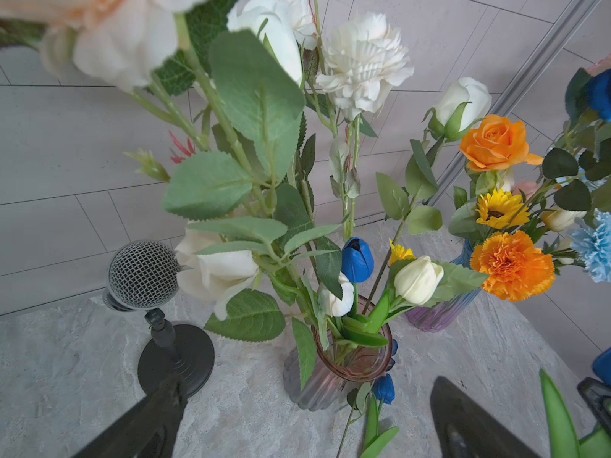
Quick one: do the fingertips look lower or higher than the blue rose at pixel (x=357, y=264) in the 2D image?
Lower

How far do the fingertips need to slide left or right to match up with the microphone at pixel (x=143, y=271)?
Left 0.123 m

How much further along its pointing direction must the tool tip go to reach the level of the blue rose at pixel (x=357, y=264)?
0.133 m

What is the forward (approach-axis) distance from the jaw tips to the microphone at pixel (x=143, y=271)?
0.097 m

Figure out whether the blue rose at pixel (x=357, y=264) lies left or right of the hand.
Right

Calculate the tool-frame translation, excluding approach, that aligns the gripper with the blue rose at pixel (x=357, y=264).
Right 0.043 m, down 0.036 m

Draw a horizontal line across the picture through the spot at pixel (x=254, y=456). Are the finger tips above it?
Yes

